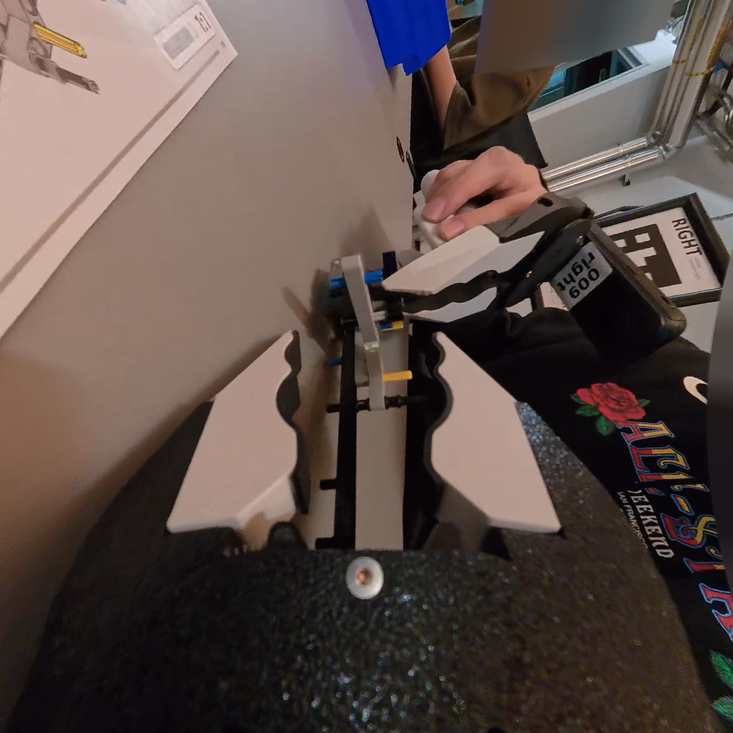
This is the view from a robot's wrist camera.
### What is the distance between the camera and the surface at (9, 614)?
0.065 m

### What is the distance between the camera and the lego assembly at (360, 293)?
0.142 m

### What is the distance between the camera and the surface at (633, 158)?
3.081 m

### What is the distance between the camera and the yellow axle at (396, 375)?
0.168 m

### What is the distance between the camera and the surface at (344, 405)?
0.154 m

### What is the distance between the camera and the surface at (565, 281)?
0.230 m

